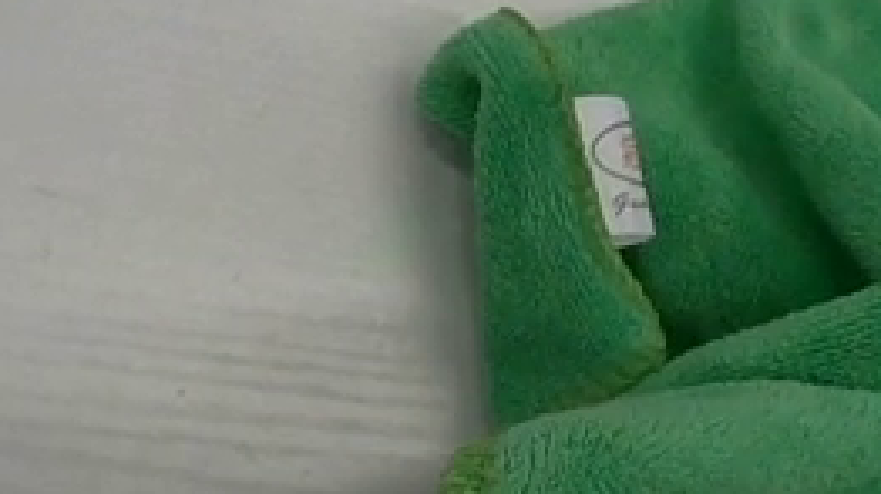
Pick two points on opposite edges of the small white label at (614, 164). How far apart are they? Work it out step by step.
True span ≈ 2.9 cm
Edge pixels: (597, 96), (635, 246)
Span in pixels = sqrt((635 - 597)^2 + (246 - 96)^2) = 155 px
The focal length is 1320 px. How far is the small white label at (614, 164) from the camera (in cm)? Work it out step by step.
Depth = focal length * true span / span in pixels = 1320 * 2.9 / 155 = 24.7 cm
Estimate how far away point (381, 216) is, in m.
0.242
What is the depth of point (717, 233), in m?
0.249
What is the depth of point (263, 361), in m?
0.231
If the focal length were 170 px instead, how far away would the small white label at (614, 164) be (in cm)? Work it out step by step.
Depth = focal length * true span / span in pixels = 170 * 2.9 / 155 = 3.2 cm
